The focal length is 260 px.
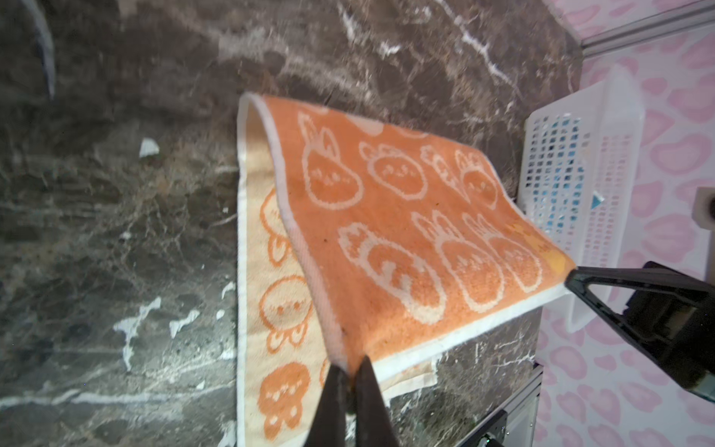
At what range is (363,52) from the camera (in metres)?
0.235

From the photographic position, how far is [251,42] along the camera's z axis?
179 millimetres

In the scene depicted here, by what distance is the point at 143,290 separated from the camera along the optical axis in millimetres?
160

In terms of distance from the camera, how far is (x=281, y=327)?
22.1cm

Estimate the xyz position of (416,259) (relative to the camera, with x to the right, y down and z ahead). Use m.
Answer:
(0.031, 0.018, 0.139)

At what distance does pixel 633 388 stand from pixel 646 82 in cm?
59.8

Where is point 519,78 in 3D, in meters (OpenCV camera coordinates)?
(0.252, -0.211, 0.409)

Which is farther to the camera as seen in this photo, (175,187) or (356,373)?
(175,187)

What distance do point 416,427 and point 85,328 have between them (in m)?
0.397

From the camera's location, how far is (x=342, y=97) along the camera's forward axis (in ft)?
0.750

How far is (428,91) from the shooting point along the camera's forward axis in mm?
293

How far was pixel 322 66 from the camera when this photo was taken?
0.699ft

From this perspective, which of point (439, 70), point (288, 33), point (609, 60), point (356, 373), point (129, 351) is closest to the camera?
point (356, 373)

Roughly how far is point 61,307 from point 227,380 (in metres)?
0.115

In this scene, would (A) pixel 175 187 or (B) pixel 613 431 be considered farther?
(B) pixel 613 431

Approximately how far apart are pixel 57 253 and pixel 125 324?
53 millimetres

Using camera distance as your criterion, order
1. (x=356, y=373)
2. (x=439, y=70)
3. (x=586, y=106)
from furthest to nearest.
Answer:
(x=586, y=106) > (x=439, y=70) > (x=356, y=373)

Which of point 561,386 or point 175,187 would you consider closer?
point 175,187

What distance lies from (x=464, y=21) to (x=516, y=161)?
0.747 ft

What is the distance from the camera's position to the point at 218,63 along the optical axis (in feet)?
0.555

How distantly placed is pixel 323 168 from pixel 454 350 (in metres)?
0.375

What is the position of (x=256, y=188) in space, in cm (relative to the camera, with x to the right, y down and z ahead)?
(-7.8, -2.5, 19.3)

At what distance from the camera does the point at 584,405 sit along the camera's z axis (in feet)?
2.076
